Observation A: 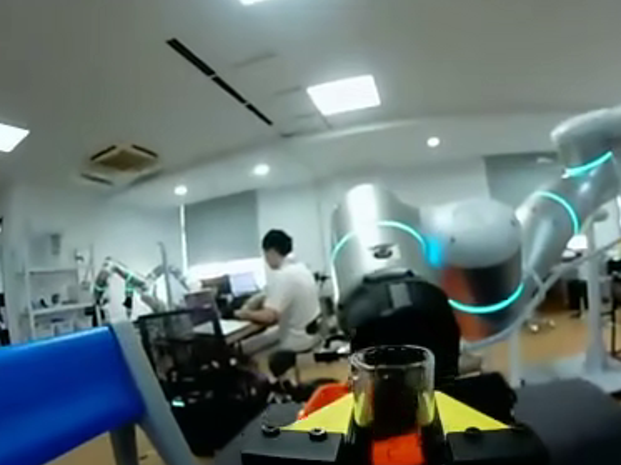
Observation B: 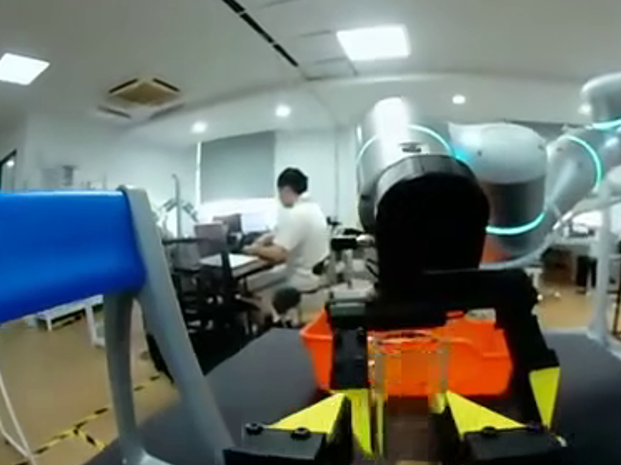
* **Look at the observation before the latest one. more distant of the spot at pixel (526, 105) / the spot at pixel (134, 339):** the spot at pixel (526, 105)
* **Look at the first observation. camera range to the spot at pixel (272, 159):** 4.53 m
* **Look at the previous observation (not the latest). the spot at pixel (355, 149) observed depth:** 4.48 m
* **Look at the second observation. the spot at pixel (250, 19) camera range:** 2.49 m
